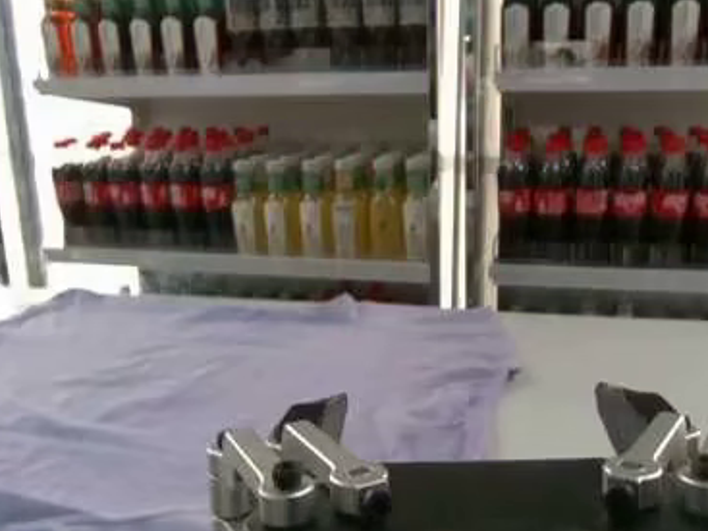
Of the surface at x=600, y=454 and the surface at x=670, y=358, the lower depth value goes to the surface at x=600, y=454.
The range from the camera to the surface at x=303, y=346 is 50.7 centimeters.
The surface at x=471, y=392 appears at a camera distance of 42.6 centimeters.
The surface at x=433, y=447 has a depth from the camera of 37.3 centimeters.
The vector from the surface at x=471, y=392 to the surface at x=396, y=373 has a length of 6.0 centimeters.
